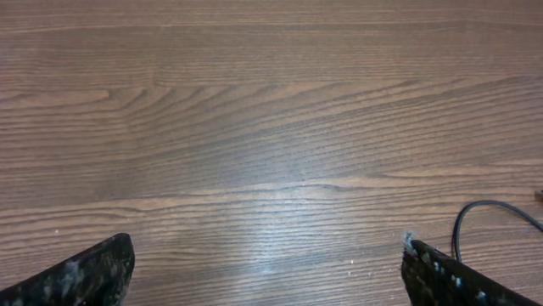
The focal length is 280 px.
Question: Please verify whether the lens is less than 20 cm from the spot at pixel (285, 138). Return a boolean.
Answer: False

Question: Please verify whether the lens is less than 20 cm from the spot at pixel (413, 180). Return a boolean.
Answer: False

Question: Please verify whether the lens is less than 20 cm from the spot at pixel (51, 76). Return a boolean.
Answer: False

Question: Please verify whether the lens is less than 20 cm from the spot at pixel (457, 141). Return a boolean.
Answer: False

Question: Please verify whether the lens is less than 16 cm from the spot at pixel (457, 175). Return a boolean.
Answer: False

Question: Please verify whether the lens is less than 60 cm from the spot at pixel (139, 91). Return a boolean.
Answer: True

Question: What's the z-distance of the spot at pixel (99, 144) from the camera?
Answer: 27.7 cm.

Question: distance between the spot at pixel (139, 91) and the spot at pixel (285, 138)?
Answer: 17.0 cm.

